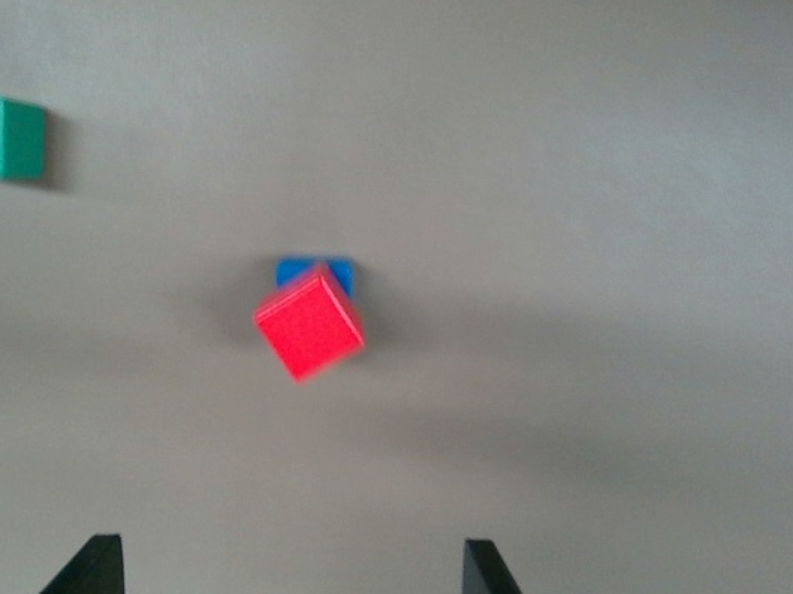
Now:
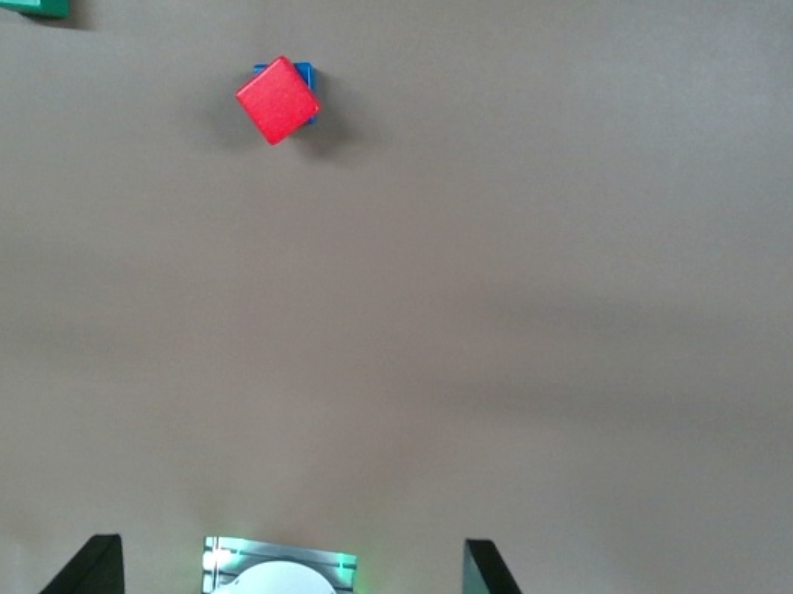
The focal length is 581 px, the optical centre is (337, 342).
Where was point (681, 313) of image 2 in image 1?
[782, 564]
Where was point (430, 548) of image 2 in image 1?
out of view
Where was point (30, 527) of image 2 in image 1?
out of view
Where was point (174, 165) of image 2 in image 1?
[163, 359]
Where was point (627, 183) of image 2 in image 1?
[727, 414]
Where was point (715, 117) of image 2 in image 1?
out of view
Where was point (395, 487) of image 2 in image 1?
out of view
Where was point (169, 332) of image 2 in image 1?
[141, 553]
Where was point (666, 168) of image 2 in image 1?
[775, 399]
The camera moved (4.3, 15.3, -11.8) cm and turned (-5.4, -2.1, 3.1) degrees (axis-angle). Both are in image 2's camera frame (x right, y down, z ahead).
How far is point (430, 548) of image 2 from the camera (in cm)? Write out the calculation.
In image 1: out of view, so can't triangulate
Estimated depth: about 72.9 cm
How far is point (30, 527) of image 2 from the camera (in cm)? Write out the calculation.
In image 1: out of view, so can't triangulate
Estimated depth: about 74.0 cm
